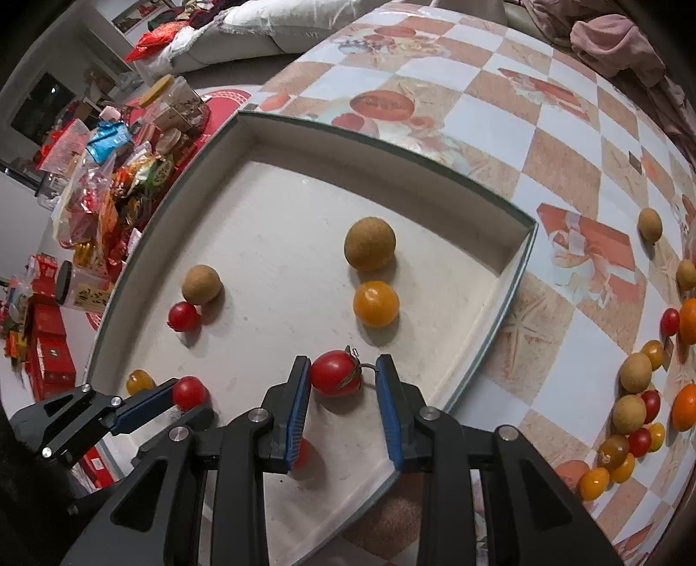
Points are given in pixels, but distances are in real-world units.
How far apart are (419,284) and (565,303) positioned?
0.292 ft

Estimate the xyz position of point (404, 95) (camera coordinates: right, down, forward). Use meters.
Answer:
(0.050, -0.161, 0.164)

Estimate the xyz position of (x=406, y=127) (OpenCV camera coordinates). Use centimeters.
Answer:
(4.6, -11.9, 15.6)

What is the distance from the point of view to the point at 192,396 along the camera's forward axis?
0.128 m

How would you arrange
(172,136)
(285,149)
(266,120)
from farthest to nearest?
(172,136), (285,149), (266,120)

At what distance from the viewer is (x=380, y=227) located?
11.9 cm

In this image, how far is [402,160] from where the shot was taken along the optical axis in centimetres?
12.1

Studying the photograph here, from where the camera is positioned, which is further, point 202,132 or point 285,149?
point 202,132

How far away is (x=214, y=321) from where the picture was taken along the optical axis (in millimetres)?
153

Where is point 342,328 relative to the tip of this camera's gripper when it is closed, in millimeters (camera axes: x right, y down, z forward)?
(0, -21, 6)

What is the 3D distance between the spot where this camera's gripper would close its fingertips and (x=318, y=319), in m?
0.030

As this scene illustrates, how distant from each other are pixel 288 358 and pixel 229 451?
0.079 meters

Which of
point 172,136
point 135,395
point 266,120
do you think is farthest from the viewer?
point 172,136

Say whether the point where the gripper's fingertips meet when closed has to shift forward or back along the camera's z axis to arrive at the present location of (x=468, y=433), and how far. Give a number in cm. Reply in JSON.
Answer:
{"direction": "back", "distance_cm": 6.0}

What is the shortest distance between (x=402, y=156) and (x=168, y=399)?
0.191m

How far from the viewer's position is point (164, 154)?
1.444 feet

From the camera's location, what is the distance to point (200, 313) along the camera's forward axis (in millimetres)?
157

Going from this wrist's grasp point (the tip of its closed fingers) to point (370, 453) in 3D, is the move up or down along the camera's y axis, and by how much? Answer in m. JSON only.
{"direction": "down", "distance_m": 0.043}

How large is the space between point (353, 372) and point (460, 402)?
5.8cm

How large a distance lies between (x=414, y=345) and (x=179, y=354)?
0.150 metres

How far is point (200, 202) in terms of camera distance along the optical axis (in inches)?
6.91

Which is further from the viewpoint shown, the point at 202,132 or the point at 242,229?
the point at 202,132

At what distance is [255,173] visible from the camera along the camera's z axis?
17.4cm

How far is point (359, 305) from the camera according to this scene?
0.120m

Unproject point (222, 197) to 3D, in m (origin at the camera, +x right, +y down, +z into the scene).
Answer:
(-0.089, -0.075, 0.176)

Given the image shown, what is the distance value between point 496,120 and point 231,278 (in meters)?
0.221
